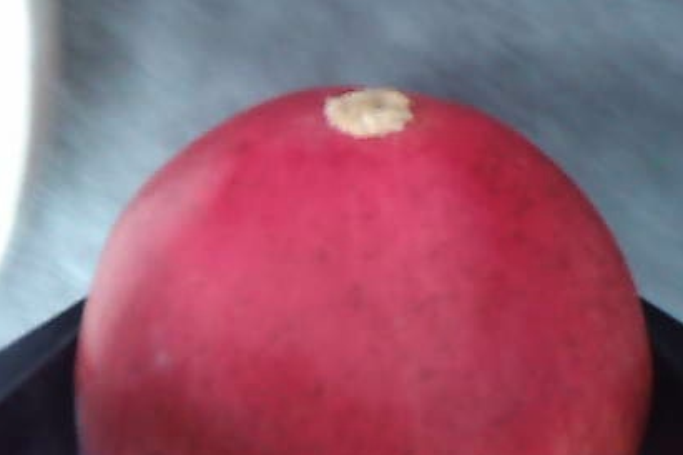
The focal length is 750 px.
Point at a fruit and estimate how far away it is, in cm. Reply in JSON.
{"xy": [364, 318], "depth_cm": 7.4}
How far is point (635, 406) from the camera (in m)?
0.086
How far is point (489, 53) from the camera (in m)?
0.134
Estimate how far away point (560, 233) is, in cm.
8.6
